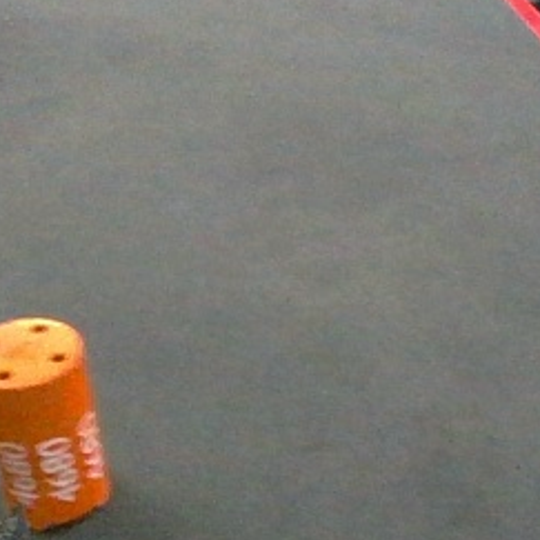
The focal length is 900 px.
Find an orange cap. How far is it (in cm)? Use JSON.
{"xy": [27, 372], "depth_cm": 33.3}
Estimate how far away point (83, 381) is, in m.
0.34
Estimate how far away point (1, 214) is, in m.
0.62
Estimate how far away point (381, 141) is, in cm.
72.3
